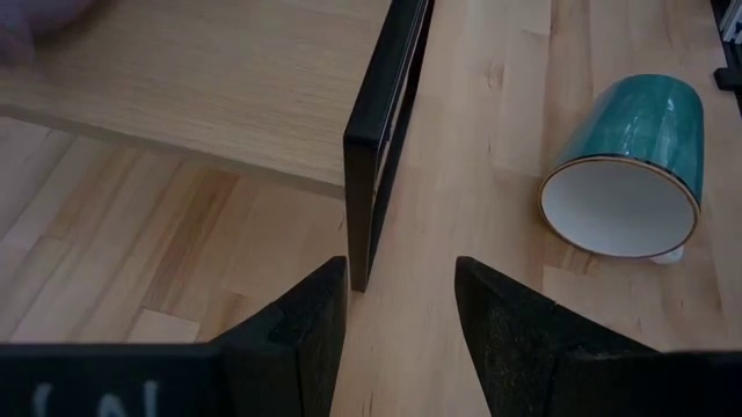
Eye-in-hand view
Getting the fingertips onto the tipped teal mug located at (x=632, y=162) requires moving 145 mm to the right, 7 mm up and 125 mm forward.
